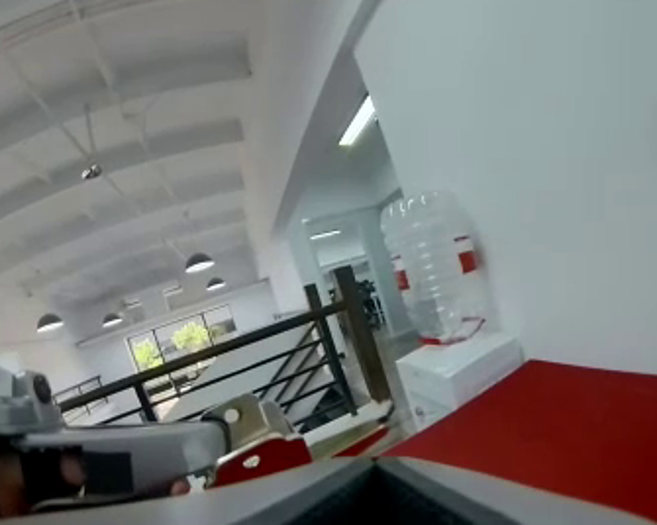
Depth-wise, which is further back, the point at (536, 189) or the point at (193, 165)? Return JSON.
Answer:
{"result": "point at (193, 165)"}
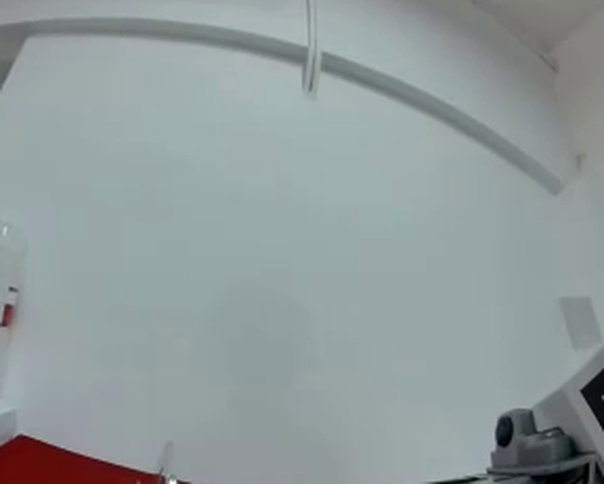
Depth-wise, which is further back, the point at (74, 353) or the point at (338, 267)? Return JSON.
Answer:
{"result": "point at (338, 267)"}
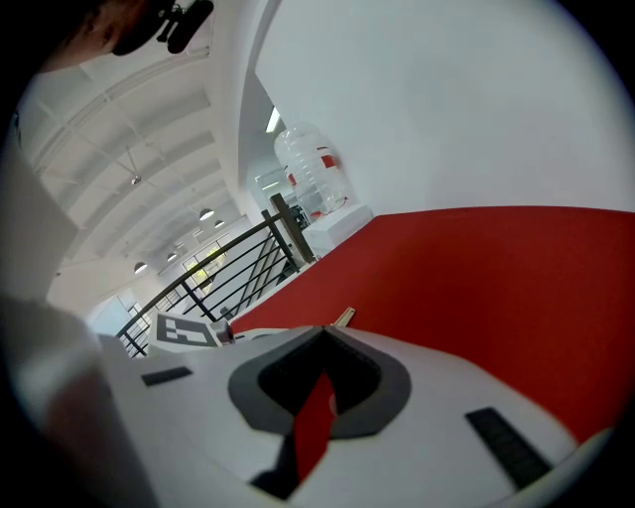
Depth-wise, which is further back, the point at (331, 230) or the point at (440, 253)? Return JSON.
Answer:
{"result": "point at (331, 230)"}
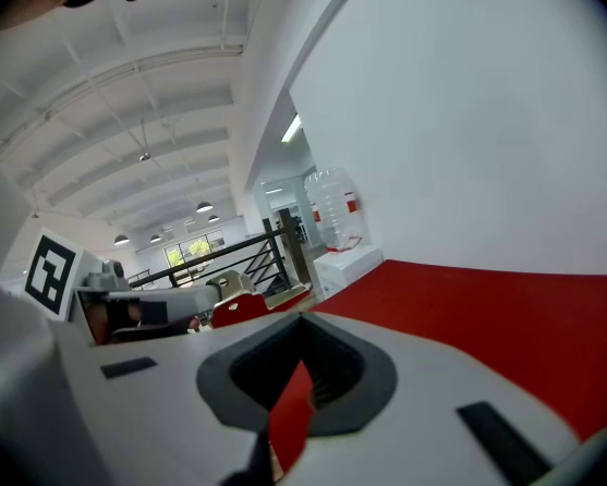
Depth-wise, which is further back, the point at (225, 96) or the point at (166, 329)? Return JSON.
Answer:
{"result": "point at (225, 96)"}
